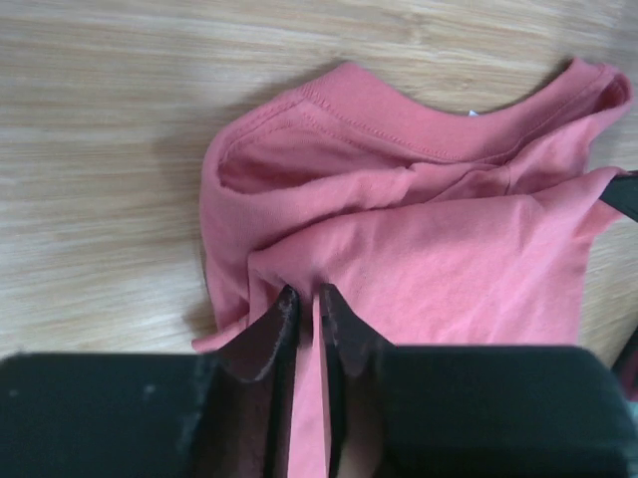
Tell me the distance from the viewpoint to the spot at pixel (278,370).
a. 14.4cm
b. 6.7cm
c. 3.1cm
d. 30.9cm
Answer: b. 6.7cm
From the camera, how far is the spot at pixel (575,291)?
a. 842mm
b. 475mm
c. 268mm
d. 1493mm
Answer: c. 268mm
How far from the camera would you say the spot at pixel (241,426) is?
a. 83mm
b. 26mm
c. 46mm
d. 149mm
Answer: c. 46mm
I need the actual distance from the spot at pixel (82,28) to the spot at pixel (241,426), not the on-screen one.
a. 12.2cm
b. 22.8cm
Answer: a. 12.2cm
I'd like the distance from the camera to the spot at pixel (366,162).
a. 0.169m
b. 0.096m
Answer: a. 0.169m
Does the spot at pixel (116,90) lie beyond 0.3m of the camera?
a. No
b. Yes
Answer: a. No
